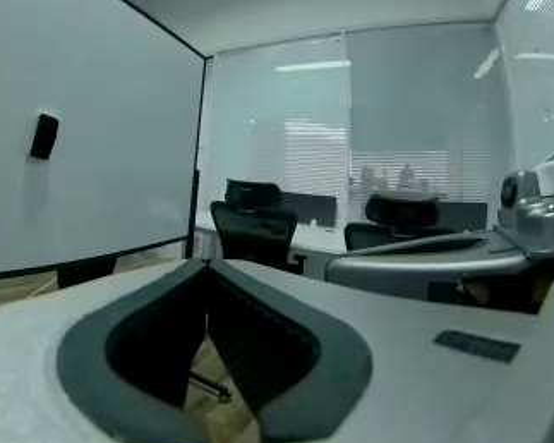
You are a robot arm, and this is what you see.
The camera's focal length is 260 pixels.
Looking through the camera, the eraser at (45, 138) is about 42 centimeters away.
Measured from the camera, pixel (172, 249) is 297 centimeters away.
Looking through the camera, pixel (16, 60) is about 30 centimeters away.
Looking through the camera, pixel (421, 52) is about 162 centimeters away.
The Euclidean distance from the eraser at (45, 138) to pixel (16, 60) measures 20 centimeters.
